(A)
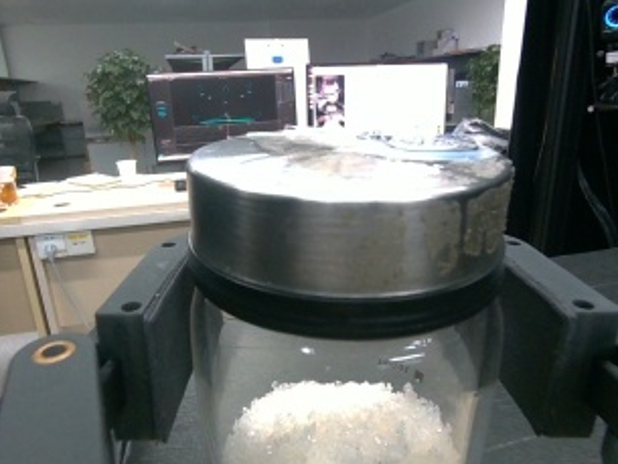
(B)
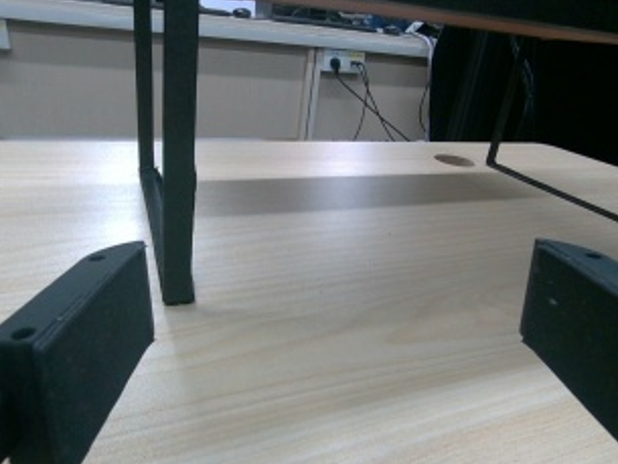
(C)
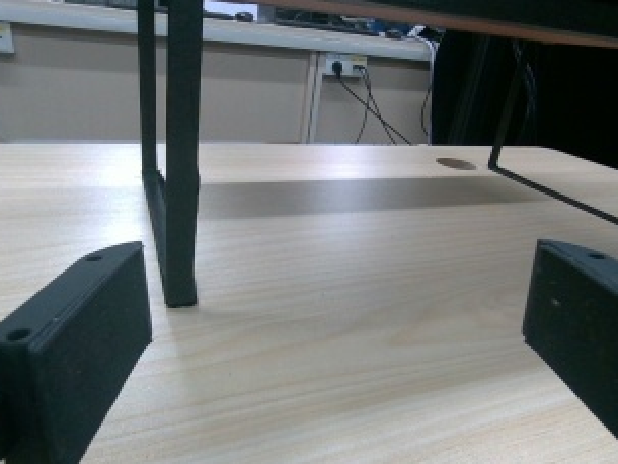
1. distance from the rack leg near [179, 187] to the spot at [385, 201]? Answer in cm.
28 cm.
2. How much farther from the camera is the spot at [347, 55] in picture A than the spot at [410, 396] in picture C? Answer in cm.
557 cm.
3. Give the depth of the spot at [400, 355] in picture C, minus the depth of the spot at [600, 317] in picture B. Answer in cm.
16 cm.
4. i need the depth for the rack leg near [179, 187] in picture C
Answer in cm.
23 cm.
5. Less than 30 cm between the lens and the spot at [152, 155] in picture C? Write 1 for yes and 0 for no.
0
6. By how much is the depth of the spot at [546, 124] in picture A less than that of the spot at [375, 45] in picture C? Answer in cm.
34 cm.
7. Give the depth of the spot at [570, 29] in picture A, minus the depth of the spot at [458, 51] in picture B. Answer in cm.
-26 cm.
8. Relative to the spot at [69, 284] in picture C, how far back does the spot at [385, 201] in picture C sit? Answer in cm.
40 cm.
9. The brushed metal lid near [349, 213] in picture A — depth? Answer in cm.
6 cm.
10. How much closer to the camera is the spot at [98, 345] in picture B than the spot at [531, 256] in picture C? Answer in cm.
31 cm.
